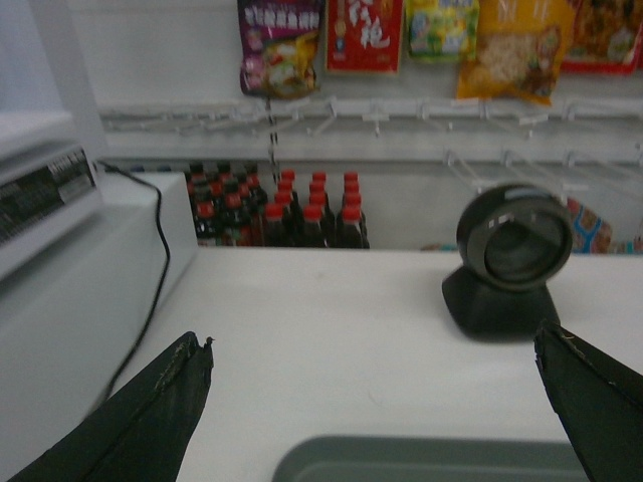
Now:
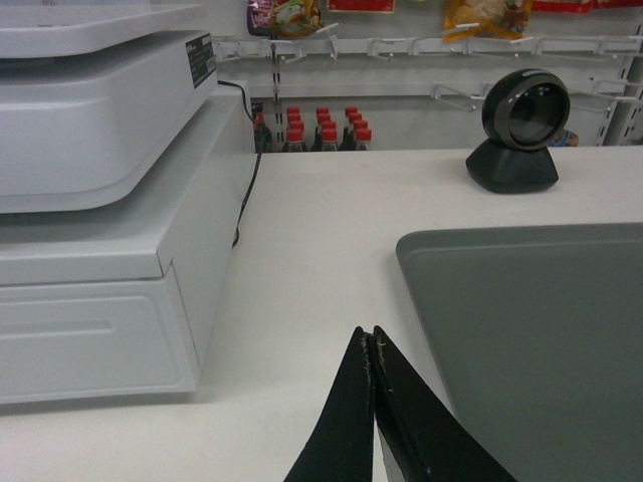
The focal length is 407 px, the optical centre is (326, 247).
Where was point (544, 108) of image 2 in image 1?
[538, 235]
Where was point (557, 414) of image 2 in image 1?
out of view
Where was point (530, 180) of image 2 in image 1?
[520, 327]
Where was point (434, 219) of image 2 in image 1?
[371, 389]
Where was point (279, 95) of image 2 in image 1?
[276, 157]
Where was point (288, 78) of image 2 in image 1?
[286, 139]
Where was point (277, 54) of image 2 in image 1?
[273, 116]
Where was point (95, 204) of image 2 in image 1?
out of view
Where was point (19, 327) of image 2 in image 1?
out of view
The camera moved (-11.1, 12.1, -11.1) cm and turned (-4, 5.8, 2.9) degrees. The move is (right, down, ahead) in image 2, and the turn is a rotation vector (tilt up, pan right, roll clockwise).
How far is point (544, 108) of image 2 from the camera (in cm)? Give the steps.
Same point in image 1: (538, 235)
Lens distortion: small
Corrected for the turn = (538, 235) rotated by (4, -5.8, -2.9) degrees = (488, 198)
Shift in y = 198 - 108 = 90 px
Pixels from centre = 198 - 247 = -49 px
Depth = (focal length × move down - pixels from centre × move ahead) / shift = (407 × 12.1 - (-49) × (-11.1)) / 90 = (4924.7 - 543.9) / 90 = 4380.8 / 90 = 48.7 cm
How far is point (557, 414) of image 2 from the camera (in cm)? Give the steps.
Same point in image 1: out of view, so can't triangulate
Depth by eye ≈ 23.3 cm
